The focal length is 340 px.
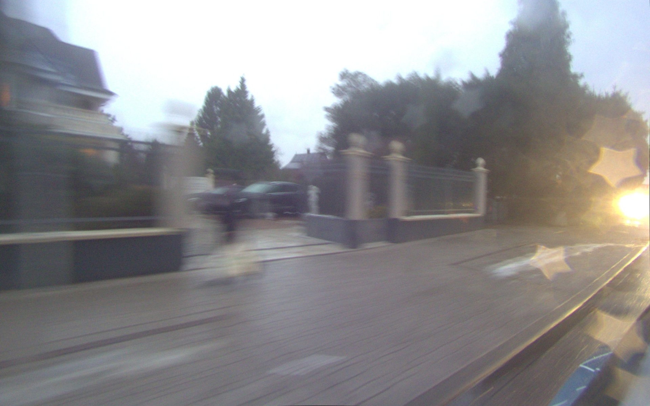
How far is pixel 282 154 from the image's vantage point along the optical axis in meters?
78.0

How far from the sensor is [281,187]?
1596 centimetres

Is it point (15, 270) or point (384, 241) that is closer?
point (15, 270)

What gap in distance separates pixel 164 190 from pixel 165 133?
3.29ft

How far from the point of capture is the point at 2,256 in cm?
424

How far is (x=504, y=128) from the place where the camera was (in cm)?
1480

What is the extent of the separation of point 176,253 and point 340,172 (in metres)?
4.48

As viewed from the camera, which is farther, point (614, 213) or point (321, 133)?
point (614, 213)

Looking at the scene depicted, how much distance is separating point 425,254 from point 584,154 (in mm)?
11854

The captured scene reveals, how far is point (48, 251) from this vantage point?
4.26 m

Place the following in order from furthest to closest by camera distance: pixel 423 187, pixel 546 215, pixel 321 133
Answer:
pixel 321 133 > pixel 546 215 > pixel 423 187

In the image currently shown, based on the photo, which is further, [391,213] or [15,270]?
[391,213]

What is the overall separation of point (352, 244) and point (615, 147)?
15.0 m

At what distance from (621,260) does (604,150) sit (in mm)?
9358

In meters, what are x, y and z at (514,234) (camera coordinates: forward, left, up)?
(11.63, -6.72, -1.17)

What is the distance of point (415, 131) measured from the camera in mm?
12430

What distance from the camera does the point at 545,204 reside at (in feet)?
53.0

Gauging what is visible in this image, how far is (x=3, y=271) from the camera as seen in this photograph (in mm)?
4224

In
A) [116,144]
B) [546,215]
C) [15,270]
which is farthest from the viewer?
[546,215]

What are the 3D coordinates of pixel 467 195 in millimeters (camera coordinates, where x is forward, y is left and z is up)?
(13222, -5780, 154)

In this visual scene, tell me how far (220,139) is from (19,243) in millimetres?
49976

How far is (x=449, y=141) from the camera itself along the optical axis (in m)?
16.3

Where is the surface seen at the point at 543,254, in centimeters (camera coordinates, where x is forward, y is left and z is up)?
(822, -544, -130)
